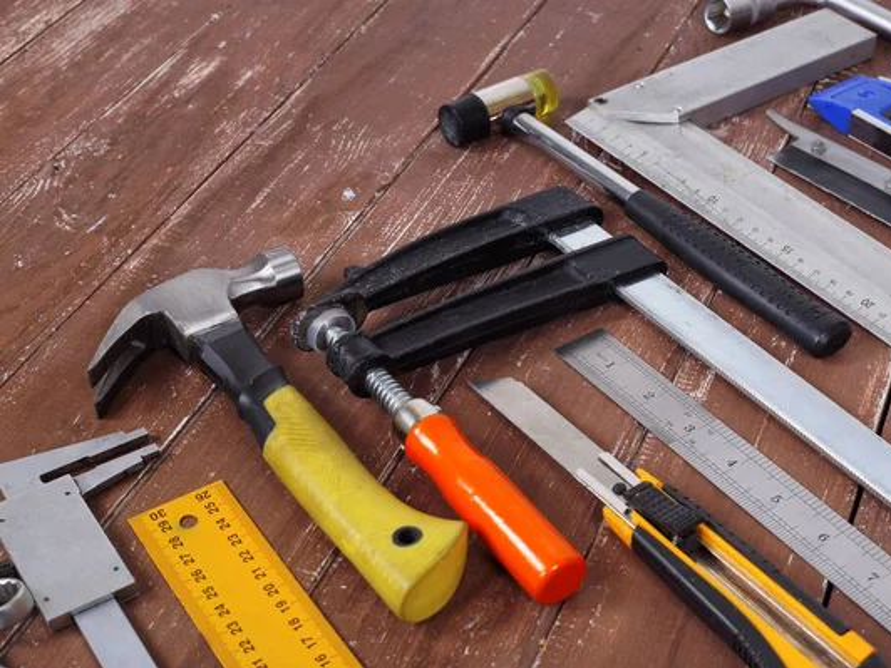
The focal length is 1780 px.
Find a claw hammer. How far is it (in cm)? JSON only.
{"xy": [288, 426], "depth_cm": 72.8}
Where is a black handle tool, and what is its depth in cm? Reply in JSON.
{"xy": [664, 223], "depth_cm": 84.0}
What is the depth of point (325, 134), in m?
0.934
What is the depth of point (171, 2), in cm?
103.9
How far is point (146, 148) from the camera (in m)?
0.927
